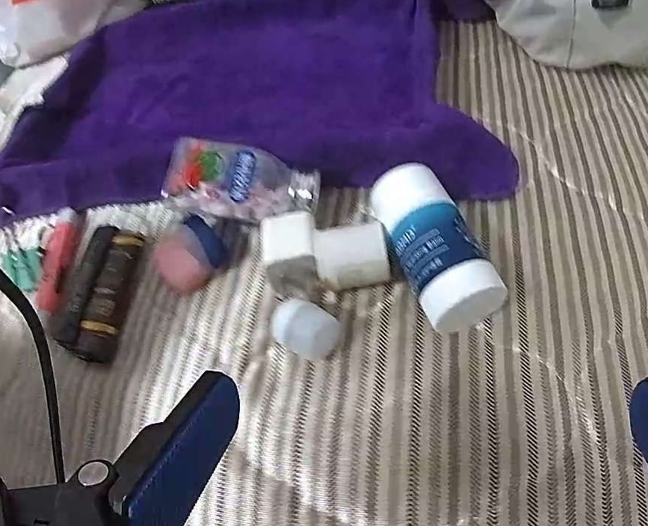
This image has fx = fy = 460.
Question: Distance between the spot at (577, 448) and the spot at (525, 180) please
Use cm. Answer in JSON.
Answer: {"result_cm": 15.0}

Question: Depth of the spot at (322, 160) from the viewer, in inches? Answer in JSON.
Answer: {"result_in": 9.4}

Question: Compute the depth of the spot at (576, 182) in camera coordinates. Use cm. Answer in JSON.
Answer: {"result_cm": 23.2}

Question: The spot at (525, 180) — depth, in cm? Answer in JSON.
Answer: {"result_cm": 23.9}

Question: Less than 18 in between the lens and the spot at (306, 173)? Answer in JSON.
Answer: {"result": true}

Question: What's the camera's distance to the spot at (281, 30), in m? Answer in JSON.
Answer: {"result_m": 0.367}

